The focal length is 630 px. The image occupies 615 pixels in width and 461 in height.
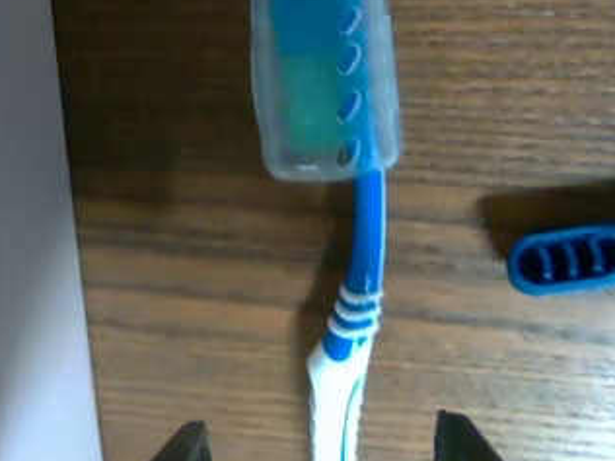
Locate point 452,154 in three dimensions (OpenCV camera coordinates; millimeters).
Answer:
(28, -15, 121)

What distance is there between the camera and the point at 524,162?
119 mm

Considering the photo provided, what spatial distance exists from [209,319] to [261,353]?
0.044 ft

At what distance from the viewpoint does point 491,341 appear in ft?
0.421

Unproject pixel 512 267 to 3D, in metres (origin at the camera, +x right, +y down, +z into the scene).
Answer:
(0.037, 0.007, 0.115)

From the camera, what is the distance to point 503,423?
0.132m

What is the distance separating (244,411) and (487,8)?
97 millimetres

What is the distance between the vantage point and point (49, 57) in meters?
0.124

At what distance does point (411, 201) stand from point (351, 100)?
0.025 m

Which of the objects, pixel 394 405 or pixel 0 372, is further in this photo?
pixel 394 405

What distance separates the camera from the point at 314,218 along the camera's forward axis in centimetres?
12.8

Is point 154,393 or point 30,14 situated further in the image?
point 154,393

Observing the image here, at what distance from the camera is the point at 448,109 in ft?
0.391

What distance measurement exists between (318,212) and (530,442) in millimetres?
65

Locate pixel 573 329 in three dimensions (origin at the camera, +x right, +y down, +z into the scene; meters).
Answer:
(0.052, 0.020, 0.125)

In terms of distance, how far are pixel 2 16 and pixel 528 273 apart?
10.2cm

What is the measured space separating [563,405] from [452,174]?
0.174 ft

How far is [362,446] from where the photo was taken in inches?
5.46

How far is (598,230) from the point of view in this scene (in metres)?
0.114

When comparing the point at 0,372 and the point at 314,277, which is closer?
the point at 0,372

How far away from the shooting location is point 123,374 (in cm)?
14.4
